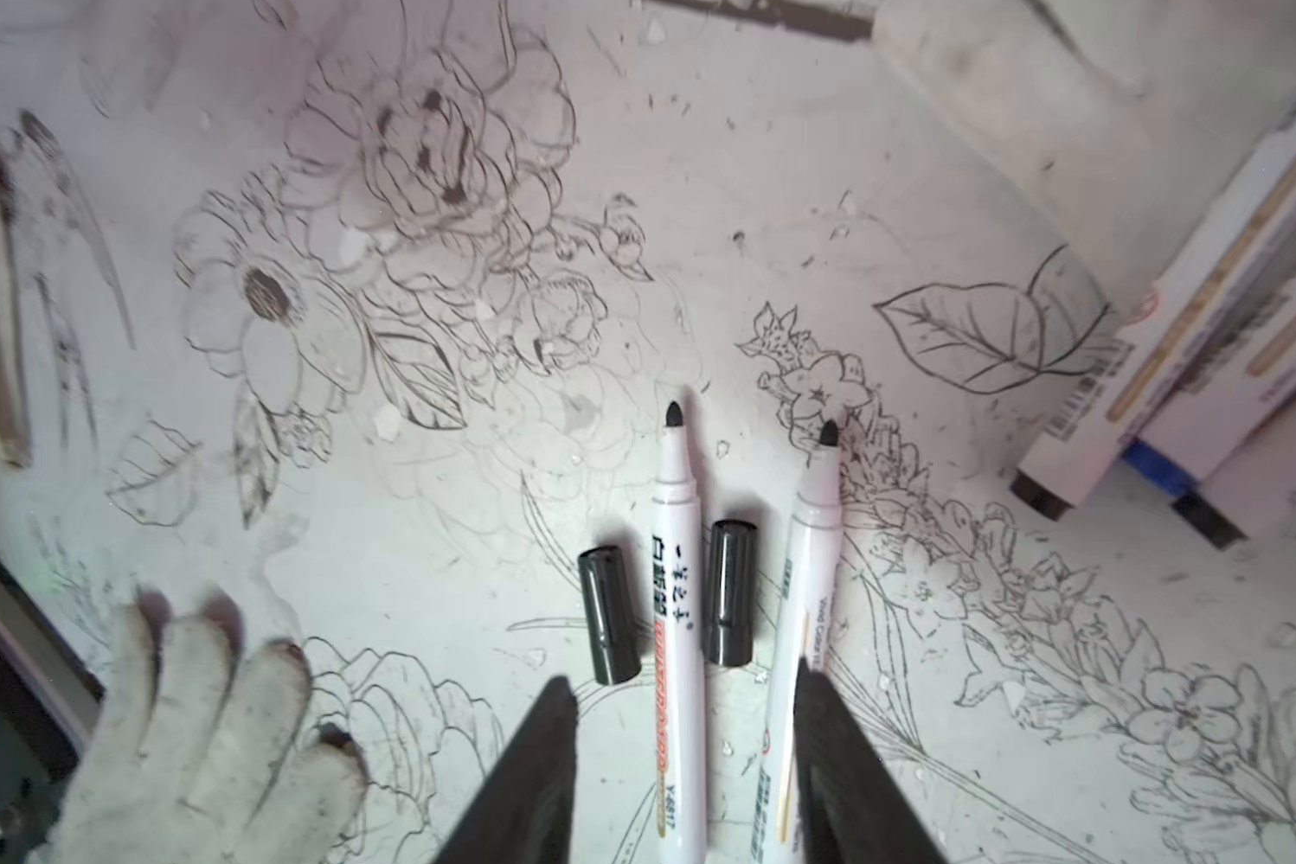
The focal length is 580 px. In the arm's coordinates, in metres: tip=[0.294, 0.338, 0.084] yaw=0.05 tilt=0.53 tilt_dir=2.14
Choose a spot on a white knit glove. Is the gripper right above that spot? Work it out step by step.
White knit glove: pixel (181, 828)
Spot straight below the gripper: (752, 582)
Offset right in the image ≈ -0.227 m
Offset up in the image ≈ -0.117 m
Image right, in the arm's axes = (cos(yaw), sin(yaw)) = (cos(0.05), sin(0.05)) = (0.999, 0.050)
Image up, in the arm's axes = (-sin(yaw), cos(yaw)) = (-0.050, 0.999)
Move = offset right * image right + offset up * image up = -0.227 * (0.999, 0.050) + (-0.117) * (-0.050, 0.999) = (-0.221, -0.128) m
Goal = tip + move = (0.294, 0.338) + (-0.221, -0.128) = (0.073, 0.210) m
Distance to move = sqrt((-0.221)^2 + (-0.128)^2) = 0.255 m
Lined up (within 0.02 m)? 0.255 >= 0.02, so no
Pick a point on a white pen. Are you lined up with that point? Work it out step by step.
White pen: pixel (815, 518)
Spot straight below the gripper: (752, 582)
Offset right in the image ≈ 0.016 m
Offset up in the image ≈ 0.017 m
Image right, in the arm's axes = (cos(yaw), sin(yaw)) = (cos(0.05), sin(0.05)) = (0.999, 0.050)
Image up, in the arm's axes = (-sin(yaw), cos(yaw)) = (-0.050, 0.999)
Move = offset right * image right + offset up * image up = 0.016 * (0.999, 0.050) + 0.017 * (-0.050, 0.999) = (0.015, 0.018) m
Goal = tip + move = (0.294, 0.338) + (0.015, 0.018) = (0.309, 0.356) m
Distance to move = sqrt(0.015^2 + 0.018^2) = 0.023 m
Lined up (within 0.02 m)? 0.023 >= 0.02, so no
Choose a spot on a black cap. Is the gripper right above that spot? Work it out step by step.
Black cap: pixel (602, 572)
Spot straight below the gripper: (752, 582)
Offset right in the image ≈ -0.042 m
Offset up in the image ≈ -0.001 m
Image right, in the arm's axes = (cos(yaw), sin(yaw)) = (cos(0.05), sin(0.05)) = (0.999, 0.050)
Image up, in the arm's axes = (-sin(yaw), cos(yaw)) = (-0.050, 0.999)
Move = offset right * image right + offset up * image up = -0.042 * (0.999, 0.050) + (-0.001) * (-0.050, 0.999) = (-0.042, -0.003) m
Goal = tip + move = (0.294, 0.338) + (-0.042, -0.003) = (0.252, 0.335) m
Distance to move = sqrt((-0.042)^2 + (-0.003)^2) = 0.042 m
Lined up (within 0.02 m)? 0.042 >= 0.02, so no
